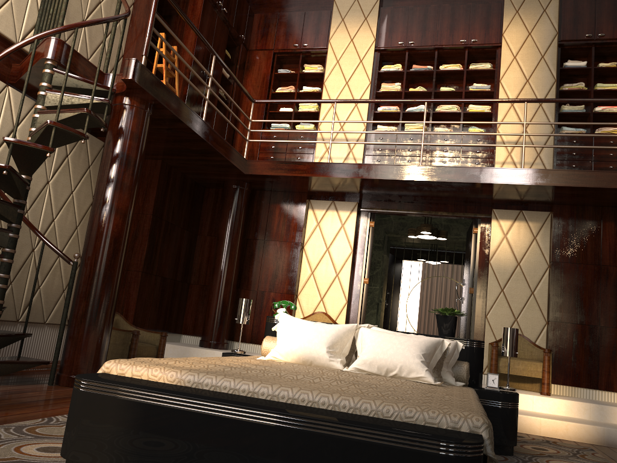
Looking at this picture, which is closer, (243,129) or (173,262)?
(173,262)

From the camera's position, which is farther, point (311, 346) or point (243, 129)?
point (243, 129)

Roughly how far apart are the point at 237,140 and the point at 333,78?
4.77ft

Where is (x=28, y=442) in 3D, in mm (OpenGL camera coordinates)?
(-1127, -849, -2148)

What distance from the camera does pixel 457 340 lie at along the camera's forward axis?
341 cm

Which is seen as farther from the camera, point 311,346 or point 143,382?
point 311,346

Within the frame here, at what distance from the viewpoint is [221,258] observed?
239 inches

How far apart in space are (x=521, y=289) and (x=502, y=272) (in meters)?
0.26

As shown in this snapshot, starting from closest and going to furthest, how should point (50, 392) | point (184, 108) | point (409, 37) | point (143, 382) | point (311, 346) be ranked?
point (143, 382) < point (311, 346) < point (50, 392) < point (184, 108) < point (409, 37)

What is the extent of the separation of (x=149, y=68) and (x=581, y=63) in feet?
15.8

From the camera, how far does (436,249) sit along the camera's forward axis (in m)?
7.82

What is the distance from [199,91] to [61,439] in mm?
3404

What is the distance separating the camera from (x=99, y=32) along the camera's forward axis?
16.5ft

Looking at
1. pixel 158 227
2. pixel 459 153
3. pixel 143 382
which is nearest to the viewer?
pixel 143 382

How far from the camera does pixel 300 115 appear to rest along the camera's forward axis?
22.9 ft

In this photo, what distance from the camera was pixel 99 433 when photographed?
5.77 ft

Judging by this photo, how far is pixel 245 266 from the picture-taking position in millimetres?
6376

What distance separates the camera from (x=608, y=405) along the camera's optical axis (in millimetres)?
4599

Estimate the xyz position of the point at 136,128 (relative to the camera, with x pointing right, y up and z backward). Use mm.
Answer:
(-1337, 798, -4152)

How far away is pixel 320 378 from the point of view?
2203 mm

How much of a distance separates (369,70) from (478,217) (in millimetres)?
2248

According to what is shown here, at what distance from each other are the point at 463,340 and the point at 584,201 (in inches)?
108

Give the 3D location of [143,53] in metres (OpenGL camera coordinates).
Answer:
(-1.25, 1.35, -4.05)
